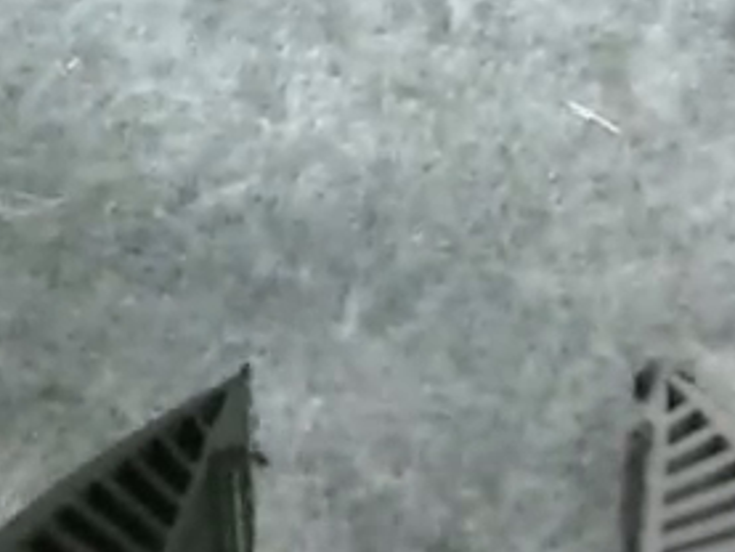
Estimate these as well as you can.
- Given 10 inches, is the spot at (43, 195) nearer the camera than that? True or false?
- True.
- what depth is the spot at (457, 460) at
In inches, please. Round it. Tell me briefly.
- Around 6 inches.
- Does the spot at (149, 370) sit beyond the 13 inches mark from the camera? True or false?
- False.
